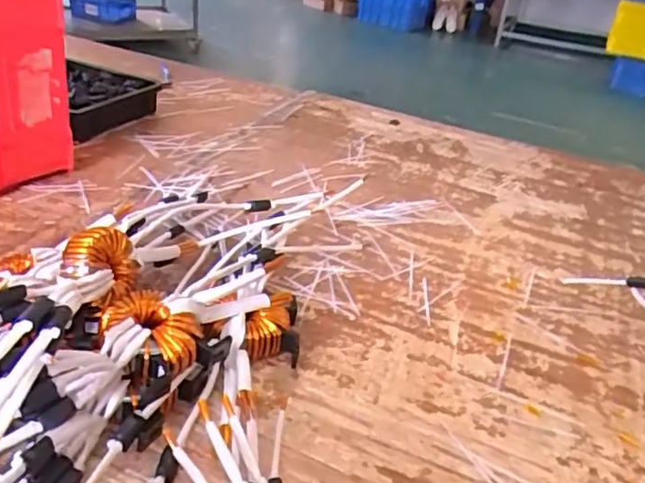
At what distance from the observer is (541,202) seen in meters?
1.076

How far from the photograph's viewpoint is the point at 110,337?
1.723 feet

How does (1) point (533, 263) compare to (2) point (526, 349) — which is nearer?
(2) point (526, 349)

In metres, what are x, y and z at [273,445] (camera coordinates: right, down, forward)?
(-0.046, 0.190, 0.556)

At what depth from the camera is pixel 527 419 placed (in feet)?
2.043

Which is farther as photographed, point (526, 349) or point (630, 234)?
point (630, 234)

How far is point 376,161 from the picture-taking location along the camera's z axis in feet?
3.758

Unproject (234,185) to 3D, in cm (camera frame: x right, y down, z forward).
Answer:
(-14.5, -9.2, 98.1)

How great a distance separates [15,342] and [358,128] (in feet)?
3.103

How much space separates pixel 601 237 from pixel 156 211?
0.703m

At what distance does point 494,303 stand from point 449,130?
64.1cm

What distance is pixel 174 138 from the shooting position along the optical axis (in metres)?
1.116

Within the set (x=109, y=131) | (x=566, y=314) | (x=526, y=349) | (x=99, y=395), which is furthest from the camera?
(x=109, y=131)

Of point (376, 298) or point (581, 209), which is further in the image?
point (581, 209)

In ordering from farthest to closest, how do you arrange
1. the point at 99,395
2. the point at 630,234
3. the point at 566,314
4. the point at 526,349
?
the point at 630,234 > the point at 566,314 > the point at 526,349 > the point at 99,395

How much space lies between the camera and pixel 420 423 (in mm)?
600

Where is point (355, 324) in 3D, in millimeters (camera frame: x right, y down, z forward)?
(39, 100, 717)

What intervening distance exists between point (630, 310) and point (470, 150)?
51.6 cm

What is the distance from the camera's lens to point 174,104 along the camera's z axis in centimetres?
126.8

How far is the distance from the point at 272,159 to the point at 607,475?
0.742 metres

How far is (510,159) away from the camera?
122.1 cm

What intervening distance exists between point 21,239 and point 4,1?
1.105 feet

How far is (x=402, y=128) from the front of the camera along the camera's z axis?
50.84 inches
